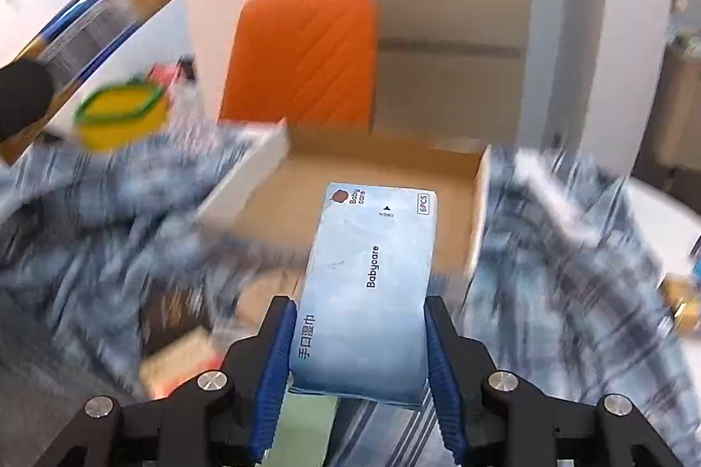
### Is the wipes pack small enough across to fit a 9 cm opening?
Yes.

